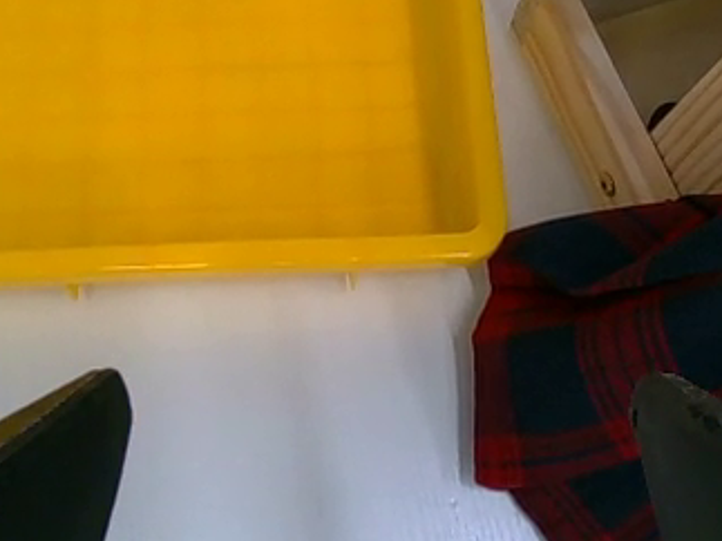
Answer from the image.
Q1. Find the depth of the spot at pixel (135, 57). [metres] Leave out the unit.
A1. 0.437

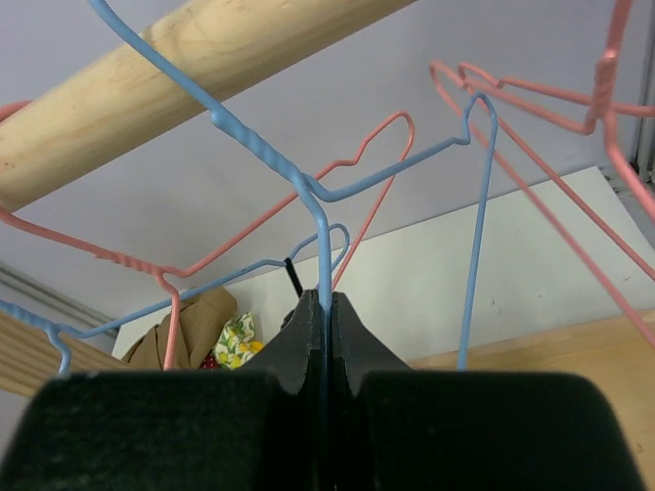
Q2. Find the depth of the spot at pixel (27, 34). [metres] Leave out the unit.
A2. 0.486

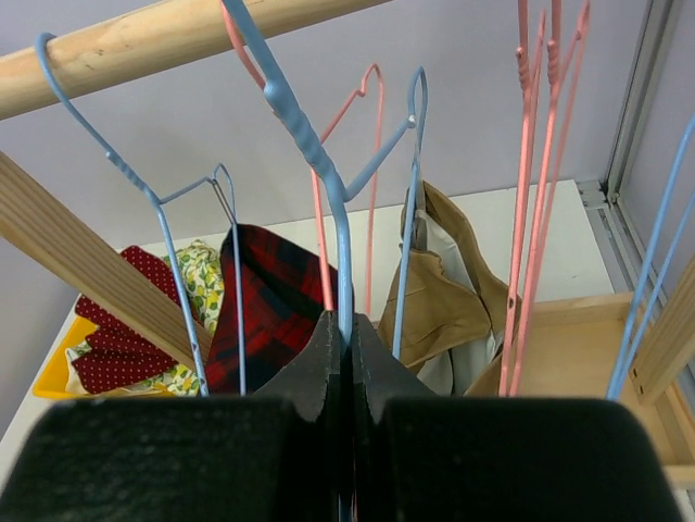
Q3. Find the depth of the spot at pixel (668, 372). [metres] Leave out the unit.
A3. 0.458

